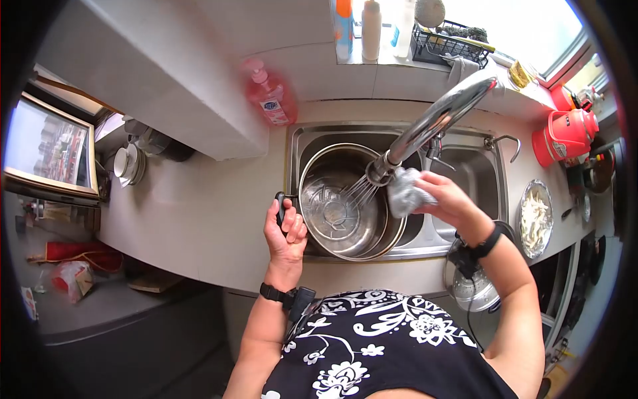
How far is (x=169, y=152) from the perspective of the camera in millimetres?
534

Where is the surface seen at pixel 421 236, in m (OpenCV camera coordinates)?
(0.295, 0.127, 0.517)

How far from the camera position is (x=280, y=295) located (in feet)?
1.09

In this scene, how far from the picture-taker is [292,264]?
361 mm

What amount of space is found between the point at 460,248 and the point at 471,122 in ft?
1.64

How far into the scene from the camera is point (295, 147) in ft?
1.95

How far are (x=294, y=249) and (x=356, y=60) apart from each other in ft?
1.49

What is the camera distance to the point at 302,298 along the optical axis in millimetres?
326

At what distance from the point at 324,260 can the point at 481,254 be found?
0.49 m

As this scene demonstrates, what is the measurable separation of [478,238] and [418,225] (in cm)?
30.0

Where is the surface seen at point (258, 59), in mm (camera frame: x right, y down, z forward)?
(-128, -287, 365)

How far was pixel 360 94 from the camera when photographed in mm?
554

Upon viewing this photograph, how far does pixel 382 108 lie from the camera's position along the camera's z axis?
59.0cm

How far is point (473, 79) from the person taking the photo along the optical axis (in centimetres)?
15.0

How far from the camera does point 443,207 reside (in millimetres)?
310

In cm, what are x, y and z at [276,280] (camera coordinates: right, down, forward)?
(-7.4, 16.4, 34.4)
